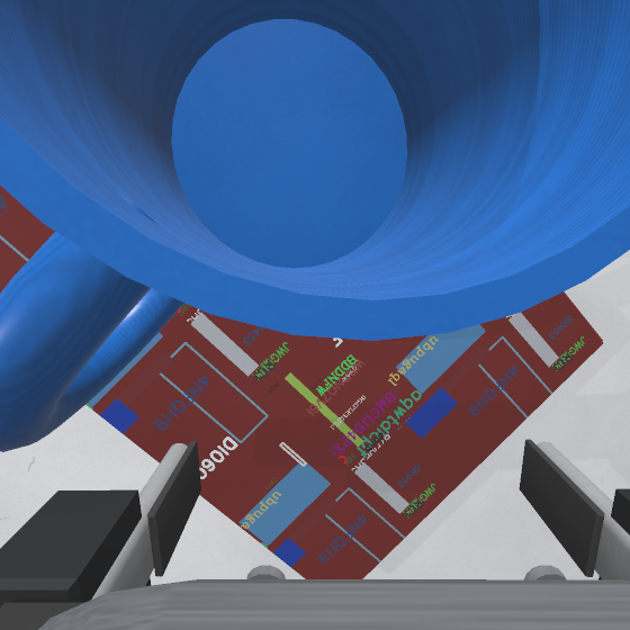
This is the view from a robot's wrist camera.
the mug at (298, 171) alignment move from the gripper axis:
Left 1.6 cm, up 7.6 cm.
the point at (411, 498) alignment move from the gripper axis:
Right 2.0 cm, down 2.6 cm.
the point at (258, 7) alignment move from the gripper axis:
Left 2.5 cm, up 11.1 cm.
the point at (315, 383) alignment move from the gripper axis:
Left 1.2 cm, up 1.5 cm.
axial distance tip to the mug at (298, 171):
1.8 cm.
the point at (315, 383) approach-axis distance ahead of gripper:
1.8 cm.
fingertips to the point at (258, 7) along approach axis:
1.3 cm.
